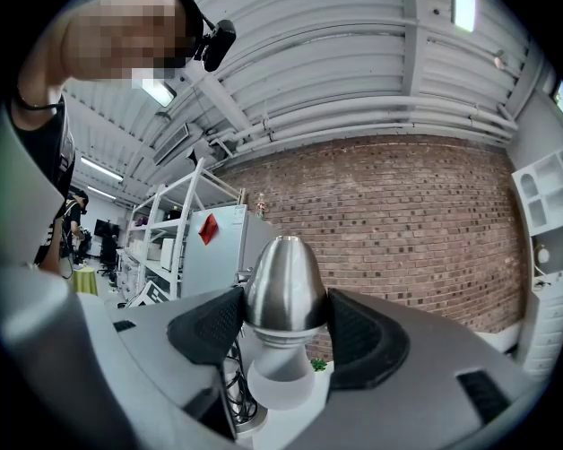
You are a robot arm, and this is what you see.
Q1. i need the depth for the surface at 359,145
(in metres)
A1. Looks like 1.189 m.

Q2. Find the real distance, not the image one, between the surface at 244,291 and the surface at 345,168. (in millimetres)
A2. ~1415 mm

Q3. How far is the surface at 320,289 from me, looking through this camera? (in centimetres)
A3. The depth is 8.6 cm.

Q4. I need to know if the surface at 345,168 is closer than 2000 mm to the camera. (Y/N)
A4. Y

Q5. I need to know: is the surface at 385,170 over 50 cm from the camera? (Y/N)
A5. Y

